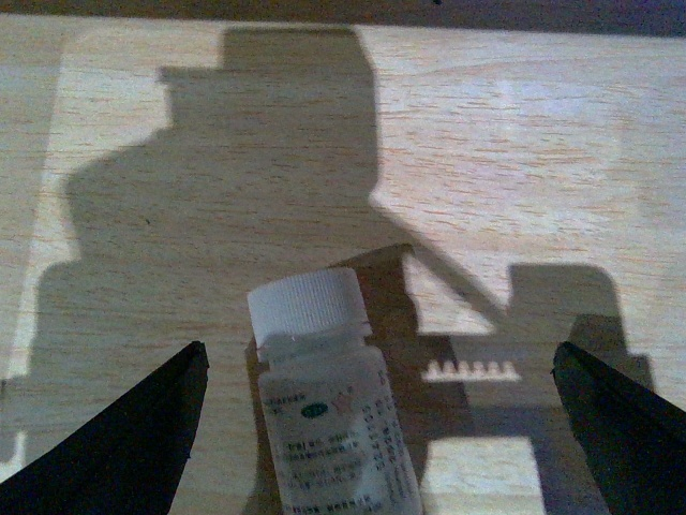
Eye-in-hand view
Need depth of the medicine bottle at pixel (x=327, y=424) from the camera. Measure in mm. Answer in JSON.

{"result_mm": 88}

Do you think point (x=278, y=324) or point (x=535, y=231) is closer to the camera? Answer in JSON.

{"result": "point (x=278, y=324)"}

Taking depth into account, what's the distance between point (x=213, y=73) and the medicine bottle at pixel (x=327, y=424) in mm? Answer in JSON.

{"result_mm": 110}

